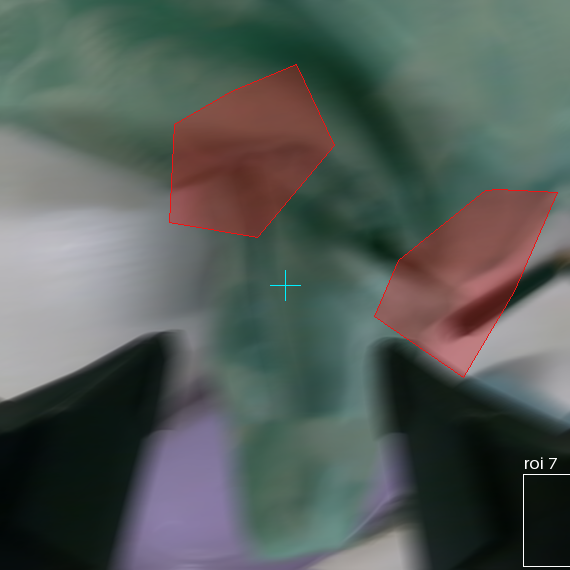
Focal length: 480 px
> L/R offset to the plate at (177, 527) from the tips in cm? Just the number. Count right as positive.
-6.4
